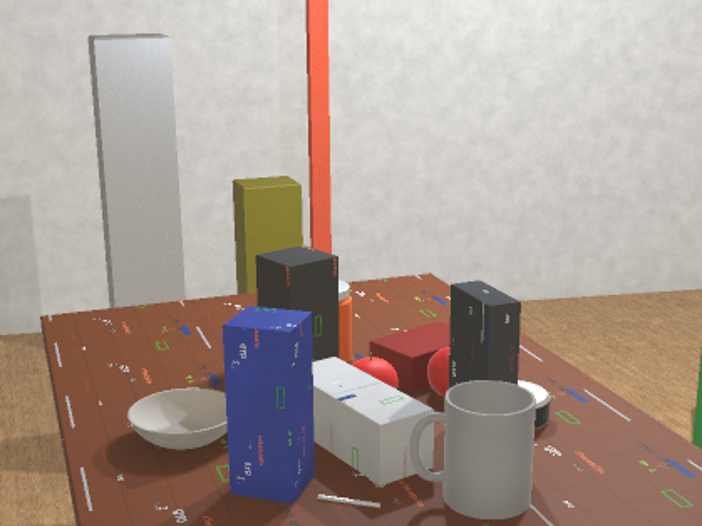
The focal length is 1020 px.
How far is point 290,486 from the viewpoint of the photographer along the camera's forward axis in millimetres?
1039

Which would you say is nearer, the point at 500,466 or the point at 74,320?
the point at 500,466

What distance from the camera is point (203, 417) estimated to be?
123.0 cm

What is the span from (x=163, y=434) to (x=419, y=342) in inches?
15.45

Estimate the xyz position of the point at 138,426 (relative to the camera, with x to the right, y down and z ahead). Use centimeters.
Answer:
(-24.0, 18.5, 114.2)

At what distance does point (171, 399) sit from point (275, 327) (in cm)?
29.3

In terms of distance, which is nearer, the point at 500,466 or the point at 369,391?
the point at 500,466

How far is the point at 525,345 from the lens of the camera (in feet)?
4.878

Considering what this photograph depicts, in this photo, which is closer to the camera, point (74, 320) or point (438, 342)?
point (438, 342)

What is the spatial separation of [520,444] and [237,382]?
288mm

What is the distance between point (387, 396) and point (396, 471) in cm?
8.8

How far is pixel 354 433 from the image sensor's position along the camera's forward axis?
43.52 inches

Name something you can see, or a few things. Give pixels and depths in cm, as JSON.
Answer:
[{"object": "bowl", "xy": [181, 417], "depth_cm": 123.1}, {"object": "box", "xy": [270, 402], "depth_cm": 102.0}, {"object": "mug", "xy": [483, 448], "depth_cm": 99.2}]

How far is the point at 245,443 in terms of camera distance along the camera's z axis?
1042mm

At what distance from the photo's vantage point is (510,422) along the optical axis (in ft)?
3.235

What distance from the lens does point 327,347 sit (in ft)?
4.258

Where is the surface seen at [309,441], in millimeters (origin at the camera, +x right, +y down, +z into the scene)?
(-44, 189, 1076)

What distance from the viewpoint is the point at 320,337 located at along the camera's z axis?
1287 millimetres
